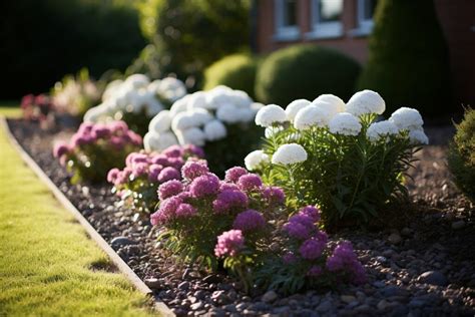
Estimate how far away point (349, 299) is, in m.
3.908
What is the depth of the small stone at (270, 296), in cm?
398.4
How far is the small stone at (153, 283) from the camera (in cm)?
441.8
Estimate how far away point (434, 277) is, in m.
4.281
